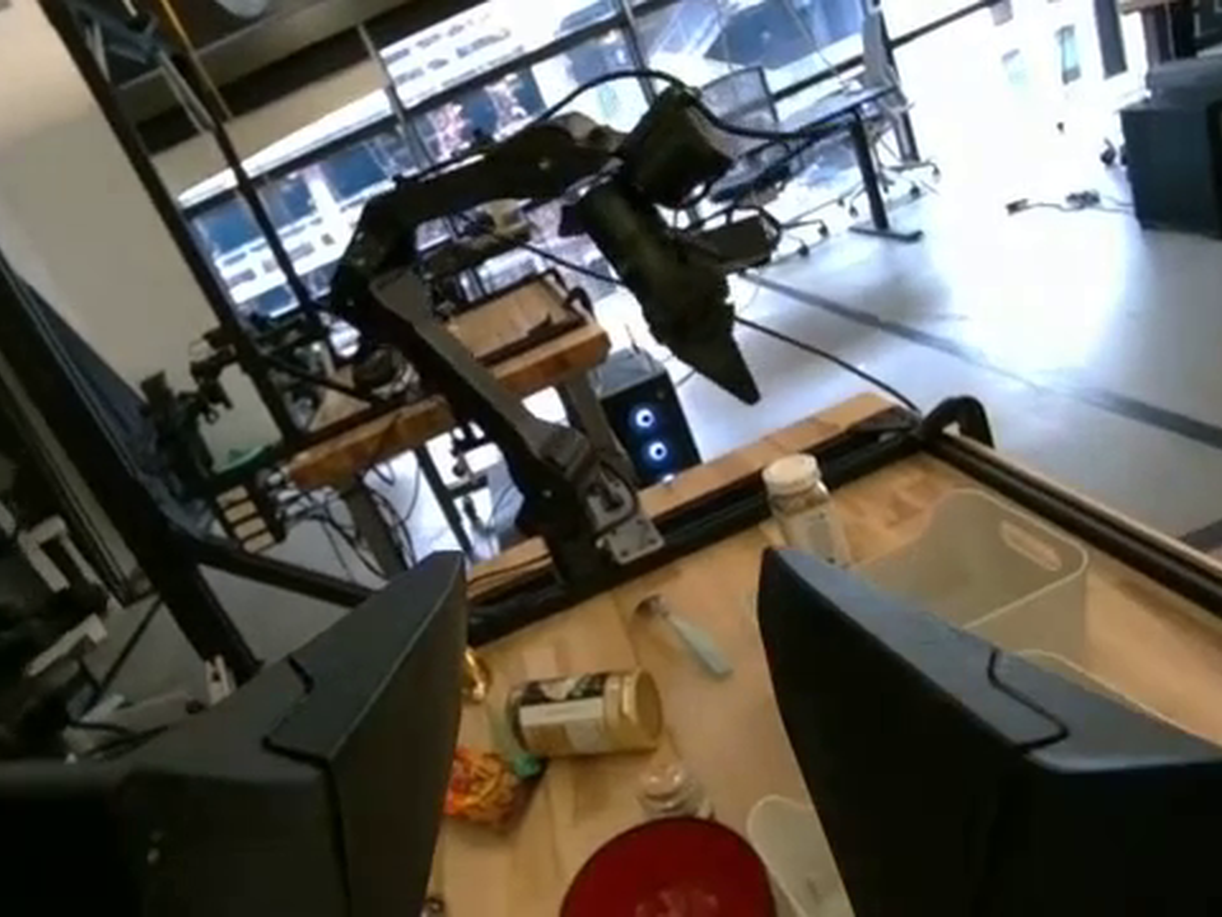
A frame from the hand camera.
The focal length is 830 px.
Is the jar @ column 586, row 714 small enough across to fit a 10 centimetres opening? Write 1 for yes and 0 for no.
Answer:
1
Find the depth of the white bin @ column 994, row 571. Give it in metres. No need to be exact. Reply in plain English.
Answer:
From the viewpoint of this photo, the white bin @ column 994, row 571 is 0.60 metres away.
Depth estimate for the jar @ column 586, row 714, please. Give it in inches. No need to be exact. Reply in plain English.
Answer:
The range from the camera to the jar @ column 586, row 714 is 24 inches.
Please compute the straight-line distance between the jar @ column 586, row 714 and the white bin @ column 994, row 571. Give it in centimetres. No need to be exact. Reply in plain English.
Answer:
The direct distance between the jar @ column 586, row 714 and the white bin @ column 994, row 571 works out to 32 centimetres.
